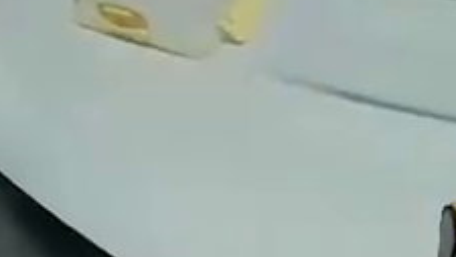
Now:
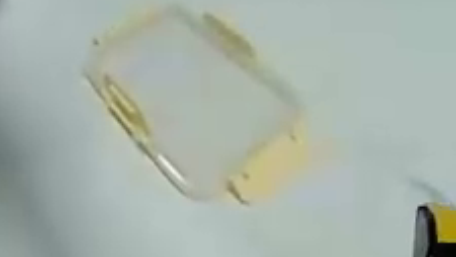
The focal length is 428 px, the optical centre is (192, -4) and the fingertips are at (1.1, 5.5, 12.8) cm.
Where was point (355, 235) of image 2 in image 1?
[330, 29]
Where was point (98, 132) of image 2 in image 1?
[104, 50]
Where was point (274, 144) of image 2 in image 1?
out of view
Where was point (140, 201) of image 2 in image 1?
[156, 77]
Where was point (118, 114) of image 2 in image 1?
[115, 30]
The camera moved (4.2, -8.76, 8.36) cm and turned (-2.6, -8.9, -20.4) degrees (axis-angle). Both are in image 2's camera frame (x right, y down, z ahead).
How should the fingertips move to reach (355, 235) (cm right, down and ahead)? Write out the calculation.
Match in image 1: (330, 29)
Lens distortion: too large to triangulate
Estimated depth ≈ 21.0 cm
Right of the camera ≈ 9.6 cm
Down from the camera ≈ 14.1 cm
Offset = (right, down, depth) - fingertips = (9.6, 14.1, 21.0) - (1.1, 5.5, 12.8) = (8.5, 8.6, 8.2) cm
Between the fingers? no
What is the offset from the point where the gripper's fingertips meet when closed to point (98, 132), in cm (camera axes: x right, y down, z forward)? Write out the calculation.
Match in image 1: (104, 50)
Lens distortion: small
Without the rotation = (104, 50) rotated by (2.6, 8.9, 20.4) degrees = (161, 8)
Disparity in y = 8 - 132 = -124 px
Pixels from centre = 8 - (-4) = 12 px
Depth = (focal length · move down - pixels from centre · move ahead) / disparity = (428 · (-8.76) - 12 · 8.36) / (-124) = (-3749.28 - 100.32) / (-124) = -3849.6 / (-124) = 31.0 cm
Right of the camera ≈ -7.2 cm
Down from the camera ≈ 10.4 cm
Offset = (right, down, depth) - fingertips = (-7.2, 10.4, 31.0) - (1.1, 5.5, 12.8) = (-8.3, 4.9, 18.2) cm
Between the fingers? no
